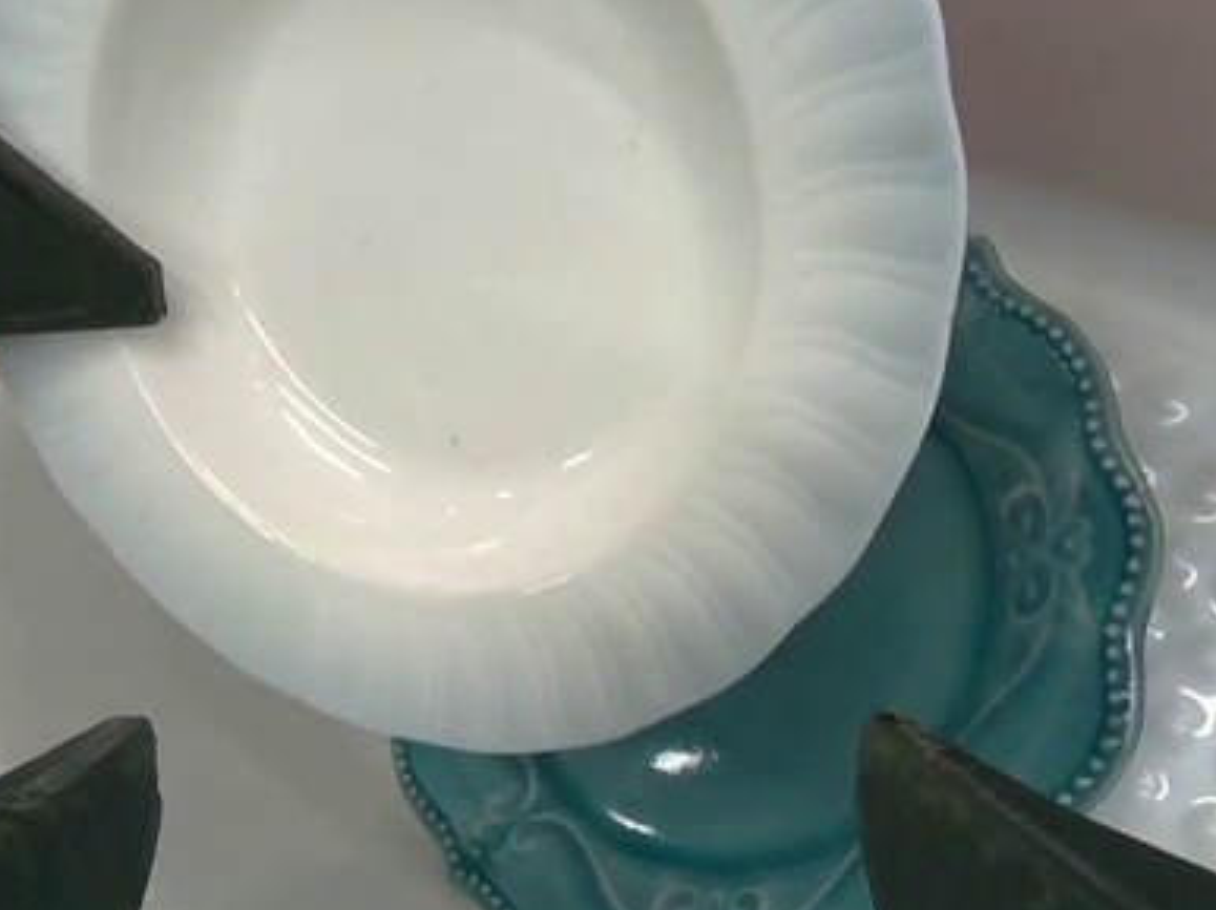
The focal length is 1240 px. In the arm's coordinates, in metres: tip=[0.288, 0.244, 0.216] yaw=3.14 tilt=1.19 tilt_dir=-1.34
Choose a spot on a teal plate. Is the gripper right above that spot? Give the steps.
Teal plate: at (675, 870)
Spot straight below the gripper: (902, 830)
Error right in the image: about -0.047 m
Error up in the image: about -0.010 m
Image right, in the arm's axes = (cos(yaw), sin(yaw)) = (cos(3.14), sin(3.14)) = (-1.000, 0.002)
Image up, in the arm's axes = (-sin(yaw), cos(yaw)) = (-0.002, -1.000)
Move = error right * image right + error up * image up = -0.047 * (-1.000, 0.002) + (-0.010) * (-0.002, -1.000) = (0.047, 0.010) m
Target = tip + move = (0.288, 0.244) + (0.047, 0.010) = (0.335, 0.254) m
Distance to move = sqrt(0.047^2 + 0.010^2) = 0.048 m
Lined up (within 0.02 m)? 0.048 >= 0.02, so no
